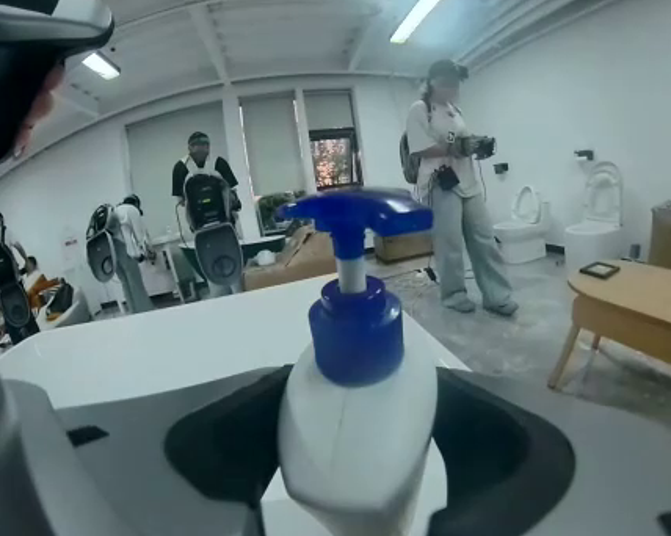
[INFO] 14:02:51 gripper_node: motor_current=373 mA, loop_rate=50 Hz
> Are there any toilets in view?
Yes, along the wall on the right
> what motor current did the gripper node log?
373 mA
> For the white bottle seen at (358, 397) and the surface at (351, 146), which is farther from the camera?
the surface at (351, 146)
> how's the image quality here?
Wide-angle distortion, slightly soft and hazy
> need distance the white bottle seen at (358, 397) to the surface at (317, 43)
Use centimeters.
353 centimeters
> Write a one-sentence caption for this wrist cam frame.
A gripper holds a white pump bottle with a blue top in a room where several people wear backpack-style gear.
